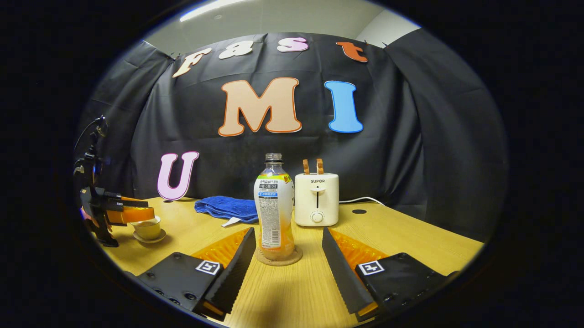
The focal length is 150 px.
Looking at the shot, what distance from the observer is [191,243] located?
128 mm

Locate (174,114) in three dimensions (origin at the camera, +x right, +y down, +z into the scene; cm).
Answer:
(-42.6, -21.8, 36.6)

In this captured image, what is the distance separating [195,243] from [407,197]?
0.437 m

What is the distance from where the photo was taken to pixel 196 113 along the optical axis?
0.353 metres

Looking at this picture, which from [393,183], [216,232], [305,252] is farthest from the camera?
[393,183]

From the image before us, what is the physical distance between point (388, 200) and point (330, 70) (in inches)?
16.90

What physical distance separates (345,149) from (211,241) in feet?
1.072

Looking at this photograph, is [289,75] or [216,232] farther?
[289,75]

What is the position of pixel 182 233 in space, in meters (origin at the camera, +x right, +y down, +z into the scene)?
(-0.163, 0.110, 0.150)

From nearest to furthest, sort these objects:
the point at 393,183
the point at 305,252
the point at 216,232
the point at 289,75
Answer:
the point at 305,252
the point at 216,232
the point at 393,183
the point at 289,75

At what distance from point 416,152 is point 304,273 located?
0.371 metres

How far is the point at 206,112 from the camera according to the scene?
1.147 feet

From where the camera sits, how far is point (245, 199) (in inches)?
14.12

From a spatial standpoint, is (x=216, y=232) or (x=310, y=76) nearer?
(x=216, y=232)

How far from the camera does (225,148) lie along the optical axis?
351 mm

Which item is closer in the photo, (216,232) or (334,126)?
(216,232)

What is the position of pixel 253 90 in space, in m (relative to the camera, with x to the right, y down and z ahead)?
(-0.107, -0.240, 0.339)

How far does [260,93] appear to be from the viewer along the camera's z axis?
0.339 meters

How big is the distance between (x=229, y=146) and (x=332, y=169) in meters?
0.264

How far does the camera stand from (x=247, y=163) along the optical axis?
0.349m

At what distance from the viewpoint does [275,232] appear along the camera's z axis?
112 mm

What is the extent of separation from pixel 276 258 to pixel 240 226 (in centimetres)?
11.3

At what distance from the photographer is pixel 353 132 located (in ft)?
1.040
